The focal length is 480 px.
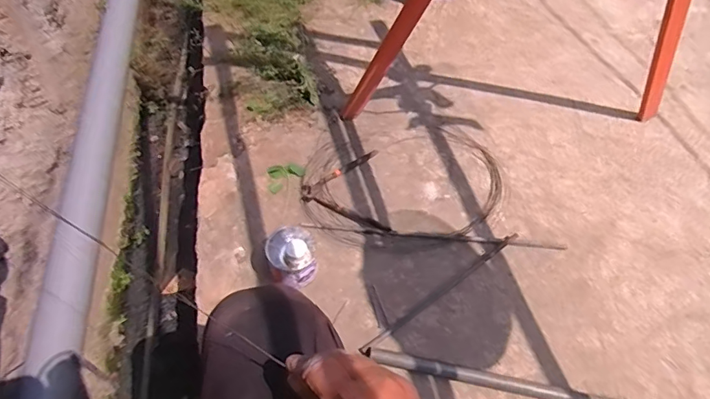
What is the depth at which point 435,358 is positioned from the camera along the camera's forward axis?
89.6 cm

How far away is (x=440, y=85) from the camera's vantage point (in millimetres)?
1300

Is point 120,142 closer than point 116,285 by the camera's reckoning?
No

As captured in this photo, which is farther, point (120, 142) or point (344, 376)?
point (120, 142)

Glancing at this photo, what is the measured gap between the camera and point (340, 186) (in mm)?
1101

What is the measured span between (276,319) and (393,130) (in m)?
0.818

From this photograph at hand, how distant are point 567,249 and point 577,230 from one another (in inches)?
2.35

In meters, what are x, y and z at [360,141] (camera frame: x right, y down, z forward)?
(0.013, -0.142, 1.176)

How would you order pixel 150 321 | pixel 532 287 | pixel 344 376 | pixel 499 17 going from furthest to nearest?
pixel 499 17
pixel 150 321
pixel 532 287
pixel 344 376

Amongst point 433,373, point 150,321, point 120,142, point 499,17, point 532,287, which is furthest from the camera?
point 499,17

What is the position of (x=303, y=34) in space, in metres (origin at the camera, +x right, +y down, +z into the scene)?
(-0.142, -0.463, 1.347)

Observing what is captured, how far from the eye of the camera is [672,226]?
1073 mm

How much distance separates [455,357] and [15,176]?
88.5cm

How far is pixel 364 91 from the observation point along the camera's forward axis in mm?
1147

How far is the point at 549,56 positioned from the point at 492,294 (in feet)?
2.538

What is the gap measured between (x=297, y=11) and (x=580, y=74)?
82.3 cm

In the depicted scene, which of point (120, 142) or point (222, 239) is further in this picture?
point (120, 142)

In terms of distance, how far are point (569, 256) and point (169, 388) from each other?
0.903 metres

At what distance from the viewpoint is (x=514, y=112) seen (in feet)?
4.061

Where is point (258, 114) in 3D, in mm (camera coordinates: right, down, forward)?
(-245, -215, 1224)

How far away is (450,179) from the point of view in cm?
113.7

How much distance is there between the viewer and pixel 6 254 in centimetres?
83.6

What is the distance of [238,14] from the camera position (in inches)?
54.10
